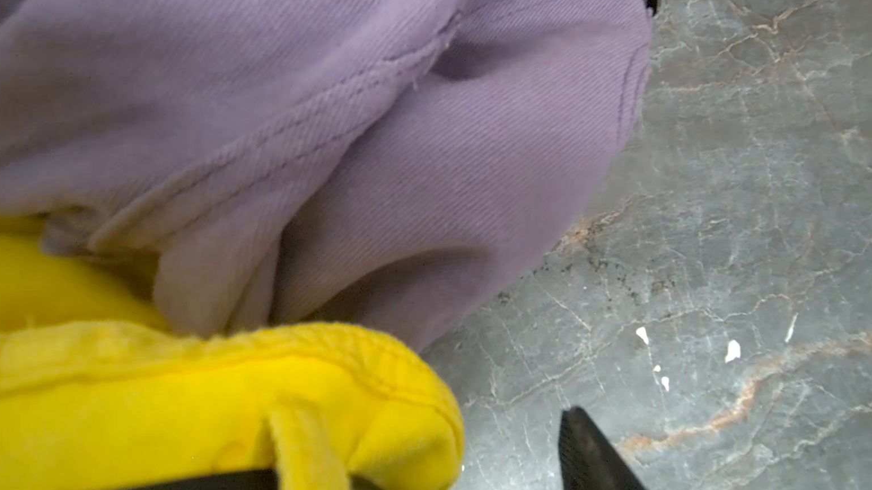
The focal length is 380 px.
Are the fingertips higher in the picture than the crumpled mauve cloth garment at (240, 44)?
no
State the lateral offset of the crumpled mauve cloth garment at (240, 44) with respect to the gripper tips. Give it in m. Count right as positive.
-0.056
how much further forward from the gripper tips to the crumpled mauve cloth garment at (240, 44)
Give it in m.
0.034
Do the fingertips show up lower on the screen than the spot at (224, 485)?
no
